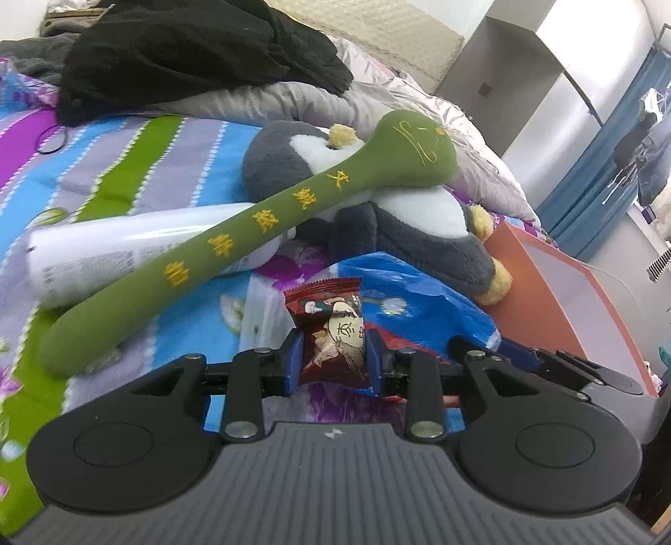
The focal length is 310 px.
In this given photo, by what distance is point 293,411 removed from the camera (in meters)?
0.207

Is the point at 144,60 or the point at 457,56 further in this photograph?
the point at 457,56

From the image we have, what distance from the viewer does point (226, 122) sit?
0.409m

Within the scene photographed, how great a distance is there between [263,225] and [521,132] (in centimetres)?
201.0

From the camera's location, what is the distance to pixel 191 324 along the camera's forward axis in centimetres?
21.9

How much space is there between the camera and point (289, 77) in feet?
1.502

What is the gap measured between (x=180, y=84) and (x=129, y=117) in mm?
87

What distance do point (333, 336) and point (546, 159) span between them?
2.373 meters

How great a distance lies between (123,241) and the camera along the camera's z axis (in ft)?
0.602

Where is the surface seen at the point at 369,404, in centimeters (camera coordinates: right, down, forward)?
(2.8, 11.4, 23.8)

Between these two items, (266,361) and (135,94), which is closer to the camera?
(266,361)

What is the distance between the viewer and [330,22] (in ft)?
4.398

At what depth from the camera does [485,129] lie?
73.14 inches

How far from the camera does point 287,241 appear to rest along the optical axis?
313mm

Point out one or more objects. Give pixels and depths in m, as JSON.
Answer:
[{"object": "red snack packet", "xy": [331, 323], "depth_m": 0.148}, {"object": "bed", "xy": [125, 167], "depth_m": 0.278}]

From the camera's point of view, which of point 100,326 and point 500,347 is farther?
point 500,347

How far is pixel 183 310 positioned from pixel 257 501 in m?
0.210

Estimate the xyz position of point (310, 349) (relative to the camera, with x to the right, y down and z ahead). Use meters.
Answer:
(-0.011, 0.039, 0.141)
